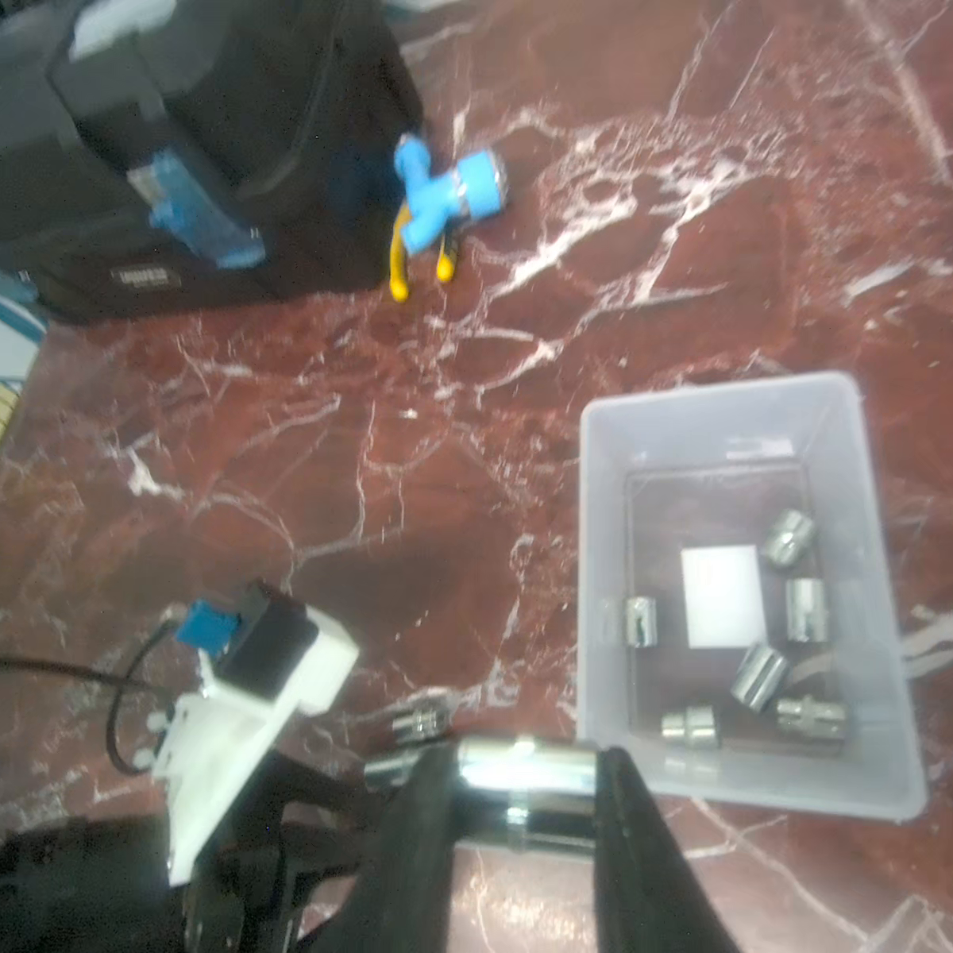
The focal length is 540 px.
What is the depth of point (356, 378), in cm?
39.7
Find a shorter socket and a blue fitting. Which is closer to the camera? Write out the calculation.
Shorter socket: pixel (763, 669), depth ≈ 24.3 cm
Blue fitting: pixel (466, 193), depth ≈ 37.4 cm
Depths: 24.3 < 37.4
Closer to the camera: shorter socket
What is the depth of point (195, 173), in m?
0.31
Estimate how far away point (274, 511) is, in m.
0.38
